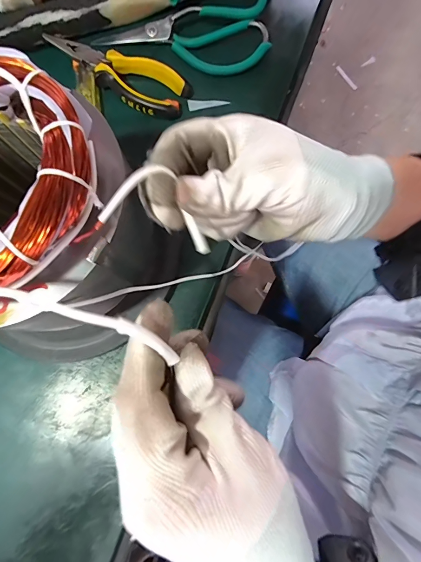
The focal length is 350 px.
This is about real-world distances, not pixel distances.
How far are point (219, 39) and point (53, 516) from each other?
1.537ft

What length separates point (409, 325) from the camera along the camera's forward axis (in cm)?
35.5

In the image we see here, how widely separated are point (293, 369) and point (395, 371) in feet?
0.493

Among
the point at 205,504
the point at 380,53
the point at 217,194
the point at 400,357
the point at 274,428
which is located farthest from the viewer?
the point at 380,53

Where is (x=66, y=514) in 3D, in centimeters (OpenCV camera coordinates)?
(-11.7, 18.7, 29.5)

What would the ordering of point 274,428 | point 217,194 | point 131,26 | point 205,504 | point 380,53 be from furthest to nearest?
point 380,53
point 274,428
point 131,26
point 217,194
point 205,504

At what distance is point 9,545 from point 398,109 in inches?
59.31

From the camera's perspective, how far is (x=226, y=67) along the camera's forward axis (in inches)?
13.80

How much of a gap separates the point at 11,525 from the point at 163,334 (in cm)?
26.4

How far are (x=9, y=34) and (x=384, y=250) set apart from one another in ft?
1.356

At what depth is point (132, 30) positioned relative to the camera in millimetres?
354

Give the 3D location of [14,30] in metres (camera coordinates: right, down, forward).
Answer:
(-0.198, -0.253, 0.330)

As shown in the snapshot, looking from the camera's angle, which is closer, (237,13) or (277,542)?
(277,542)

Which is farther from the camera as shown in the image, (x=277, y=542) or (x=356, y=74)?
(x=356, y=74)

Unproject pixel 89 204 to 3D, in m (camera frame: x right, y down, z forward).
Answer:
(-0.062, -0.040, 0.176)

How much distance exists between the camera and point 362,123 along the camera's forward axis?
1.253 meters

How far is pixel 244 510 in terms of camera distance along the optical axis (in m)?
0.157

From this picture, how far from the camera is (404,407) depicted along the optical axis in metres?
0.271

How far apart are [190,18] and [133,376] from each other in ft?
1.208

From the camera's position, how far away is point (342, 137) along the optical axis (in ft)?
4.250

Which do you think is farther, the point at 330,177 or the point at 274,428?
the point at 274,428

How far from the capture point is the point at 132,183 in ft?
0.568

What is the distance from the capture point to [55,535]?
0.956ft
